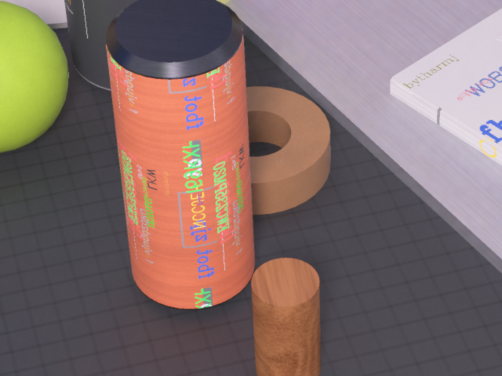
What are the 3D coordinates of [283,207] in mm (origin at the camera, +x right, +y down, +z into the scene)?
(15, 9, 813)

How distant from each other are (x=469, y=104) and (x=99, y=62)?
0.176 m

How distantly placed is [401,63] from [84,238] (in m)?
0.182

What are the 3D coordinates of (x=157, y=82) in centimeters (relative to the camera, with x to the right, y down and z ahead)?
(-3.5, -4.0, 68.2)

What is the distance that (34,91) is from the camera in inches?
32.01

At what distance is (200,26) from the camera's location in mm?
696

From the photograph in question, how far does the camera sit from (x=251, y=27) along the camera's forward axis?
0.901m

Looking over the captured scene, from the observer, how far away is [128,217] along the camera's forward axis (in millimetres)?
751

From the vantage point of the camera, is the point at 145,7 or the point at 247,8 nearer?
the point at 145,7

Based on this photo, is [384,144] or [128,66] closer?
[128,66]

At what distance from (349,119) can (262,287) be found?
160mm

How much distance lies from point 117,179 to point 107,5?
0.266ft

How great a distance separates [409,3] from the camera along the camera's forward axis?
91.0 centimetres

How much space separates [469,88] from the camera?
84.5 centimetres

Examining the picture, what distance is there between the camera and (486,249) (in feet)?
2.569

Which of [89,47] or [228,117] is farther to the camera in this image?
[89,47]

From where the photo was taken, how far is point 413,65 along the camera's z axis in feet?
2.817
